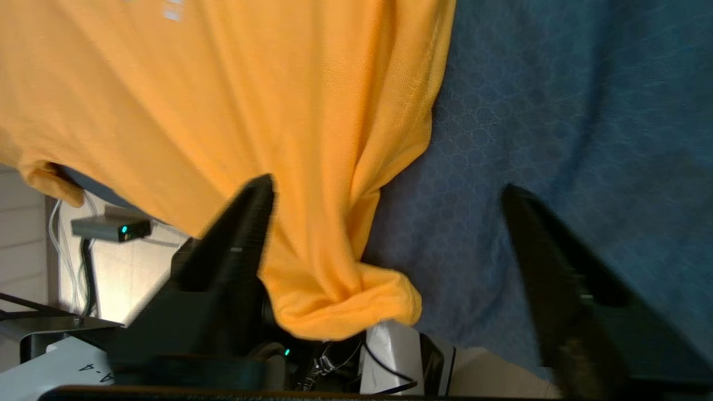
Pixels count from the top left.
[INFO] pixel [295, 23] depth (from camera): 6.8 inches
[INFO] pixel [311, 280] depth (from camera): 8.4 inches
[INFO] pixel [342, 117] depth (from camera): 6.5 inches
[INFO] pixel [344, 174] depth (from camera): 6.7 inches
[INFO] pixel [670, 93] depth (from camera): 5.1 inches
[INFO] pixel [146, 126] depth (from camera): 9.1 inches
